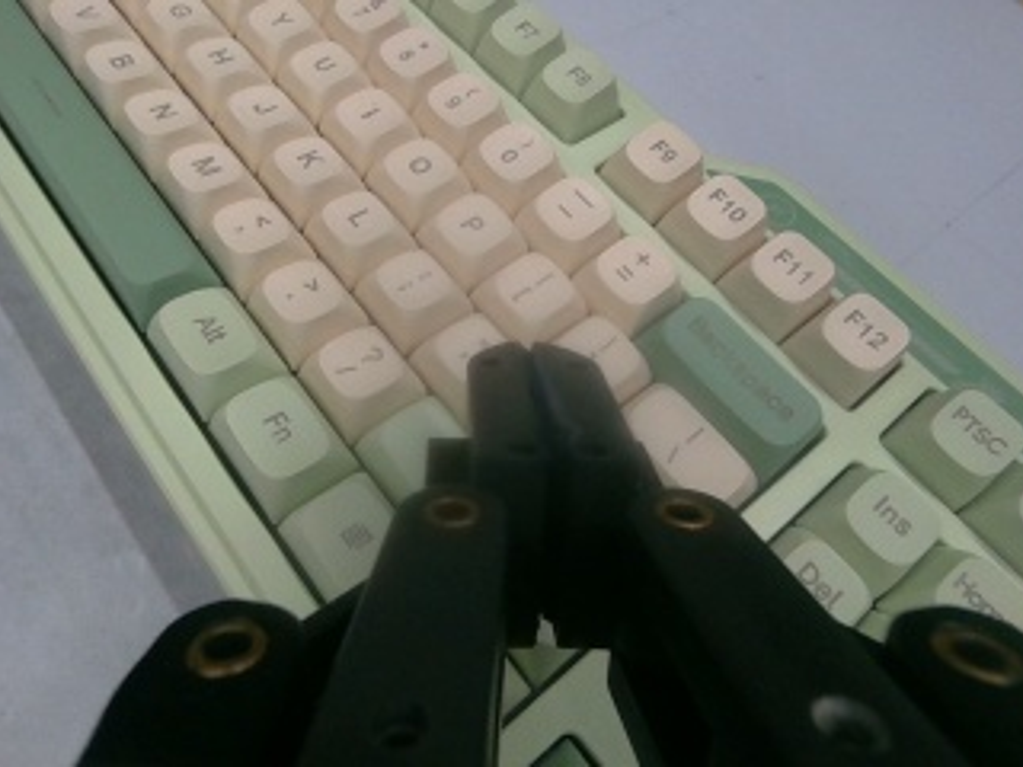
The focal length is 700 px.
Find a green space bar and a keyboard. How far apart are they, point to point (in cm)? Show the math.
Green space bar: pixel (148, 257), depth ≈ 13.2 cm
Keyboard: pixel (321, 193), depth ≈ 14.5 cm
Difference in the image plane ≈ 3.4 cm
Depth difference = 14.5 - 13.2 = 1.3 cm
Distance = sqrt(difference in the image plane^2 + depth difference^2) = sqrt(3.4^2 + 1.3^2) = 3.6 cm
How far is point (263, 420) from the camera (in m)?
0.12
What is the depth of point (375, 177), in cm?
15.1
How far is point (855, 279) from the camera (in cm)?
15.1
